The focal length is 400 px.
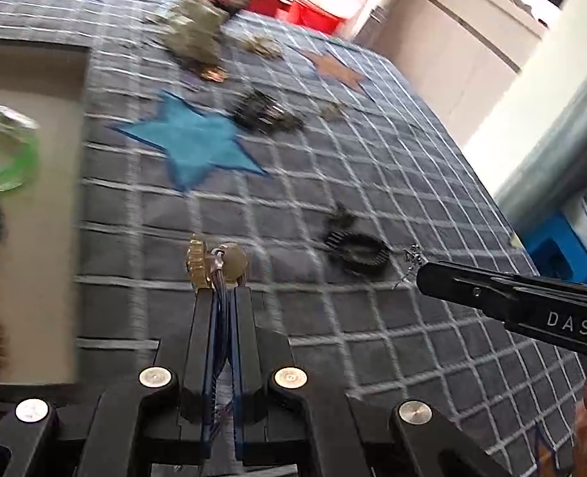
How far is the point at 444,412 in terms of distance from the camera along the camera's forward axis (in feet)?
0.863

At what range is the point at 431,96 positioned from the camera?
1855mm

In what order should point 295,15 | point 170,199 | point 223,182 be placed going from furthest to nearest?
1. point 295,15
2. point 223,182
3. point 170,199

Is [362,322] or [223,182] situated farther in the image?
[223,182]

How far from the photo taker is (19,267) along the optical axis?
0.184m

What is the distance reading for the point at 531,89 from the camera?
3.992 feet

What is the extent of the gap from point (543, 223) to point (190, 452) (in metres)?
1.501

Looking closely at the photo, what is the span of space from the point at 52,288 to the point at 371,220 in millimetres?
271

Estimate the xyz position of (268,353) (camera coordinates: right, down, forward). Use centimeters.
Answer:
(-0.5, 2.8, 9.4)

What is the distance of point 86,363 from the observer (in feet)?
0.583

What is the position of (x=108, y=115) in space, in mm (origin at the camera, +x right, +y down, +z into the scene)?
(-153, -102, 295)

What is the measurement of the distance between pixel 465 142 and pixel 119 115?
170.5 cm

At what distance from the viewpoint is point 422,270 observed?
0.222m

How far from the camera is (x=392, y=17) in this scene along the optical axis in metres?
2.055

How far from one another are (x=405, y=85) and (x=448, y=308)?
0.500 m

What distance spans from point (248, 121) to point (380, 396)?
0.270 m

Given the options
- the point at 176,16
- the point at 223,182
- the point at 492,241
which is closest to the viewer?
the point at 223,182

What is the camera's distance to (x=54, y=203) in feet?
0.721

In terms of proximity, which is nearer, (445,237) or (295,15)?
(445,237)

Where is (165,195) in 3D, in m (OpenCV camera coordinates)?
(-0.091, -0.030, 0.272)

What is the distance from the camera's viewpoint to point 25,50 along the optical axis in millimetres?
259

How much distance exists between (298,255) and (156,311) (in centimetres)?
11.7

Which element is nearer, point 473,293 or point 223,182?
point 473,293
